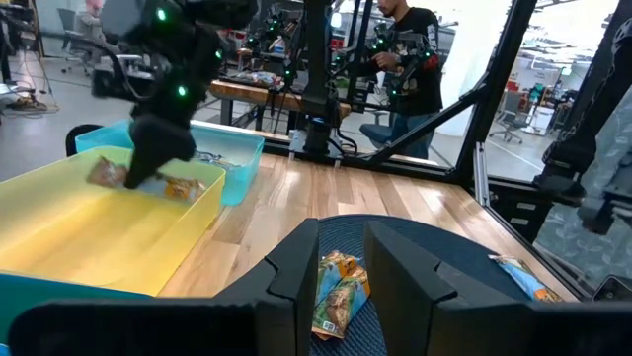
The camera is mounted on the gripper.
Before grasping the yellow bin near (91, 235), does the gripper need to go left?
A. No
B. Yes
B
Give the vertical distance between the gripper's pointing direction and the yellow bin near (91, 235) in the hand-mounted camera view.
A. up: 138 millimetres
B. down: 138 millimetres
B
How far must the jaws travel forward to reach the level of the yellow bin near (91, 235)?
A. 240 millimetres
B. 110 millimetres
A
